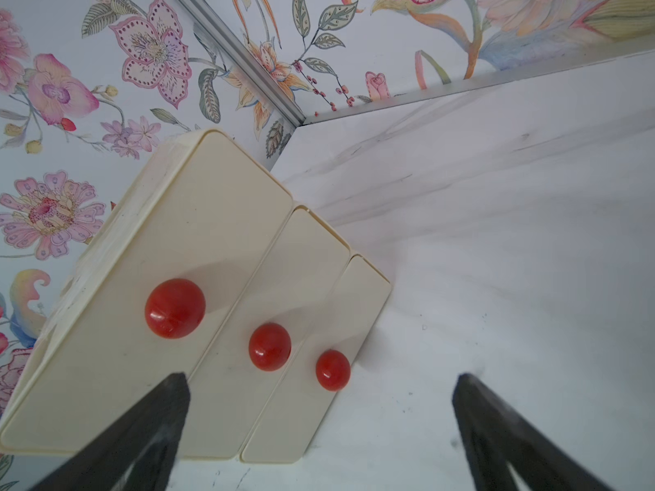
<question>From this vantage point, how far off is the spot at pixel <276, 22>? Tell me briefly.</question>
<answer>18.8 in or so.</answer>
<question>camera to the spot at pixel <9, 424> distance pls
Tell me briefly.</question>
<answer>Depth: 5.4 in.</answer>
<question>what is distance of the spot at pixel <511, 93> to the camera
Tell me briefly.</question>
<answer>Around 12.2 in.</answer>
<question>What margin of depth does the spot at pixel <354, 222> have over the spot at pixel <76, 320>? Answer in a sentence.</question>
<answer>That's about 9.5 in.</answer>
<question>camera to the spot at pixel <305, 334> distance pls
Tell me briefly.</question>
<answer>Somewhere near 9.2 in.</answer>
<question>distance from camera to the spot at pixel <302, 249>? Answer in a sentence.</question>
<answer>It's 8.3 in away.</answer>
